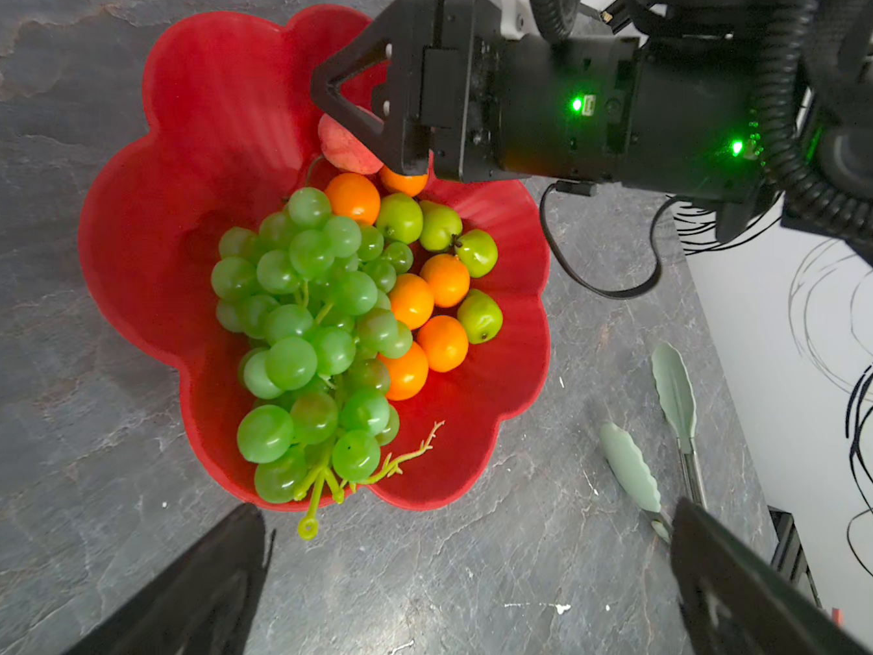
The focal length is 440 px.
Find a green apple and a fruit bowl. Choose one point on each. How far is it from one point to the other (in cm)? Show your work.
Green apple: pixel (481, 317), depth: about 27.8 cm
Fruit bowl: pixel (221, 160), depth: about 21.7 cm
Gap across the image: about 15.3 cm
Depth gap = 27.8 - 21.7 = 6.1 cm
Straight-line distance = sqrt(gap across the image^2 + depth gap^2) = sqrt(15.3^2 + 6.1^2) = 16.5 cm
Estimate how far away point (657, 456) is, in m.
0.438
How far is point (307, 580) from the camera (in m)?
0.214
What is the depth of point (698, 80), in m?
0.154
